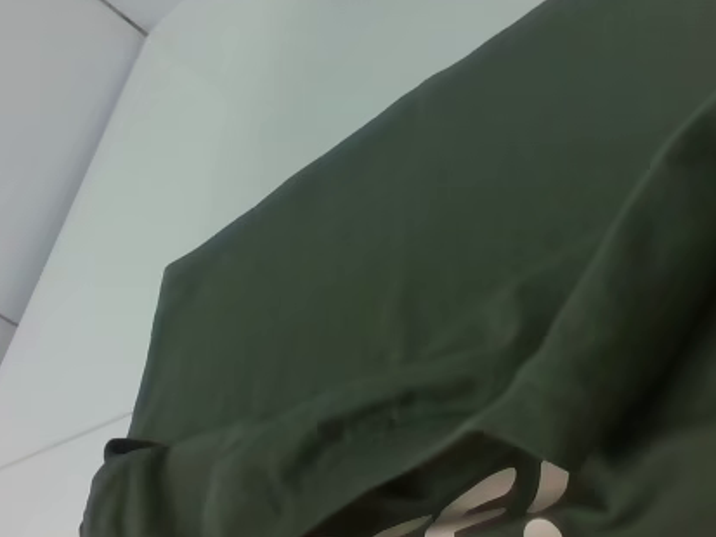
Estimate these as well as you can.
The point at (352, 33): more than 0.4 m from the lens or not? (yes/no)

Yes.

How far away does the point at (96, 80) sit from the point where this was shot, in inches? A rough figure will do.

45 in.

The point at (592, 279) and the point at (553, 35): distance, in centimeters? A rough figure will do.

23 cm.

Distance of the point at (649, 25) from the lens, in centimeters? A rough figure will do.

49 cm.

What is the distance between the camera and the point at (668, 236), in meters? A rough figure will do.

0.35 m.

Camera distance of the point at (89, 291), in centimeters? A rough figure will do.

88 cm.

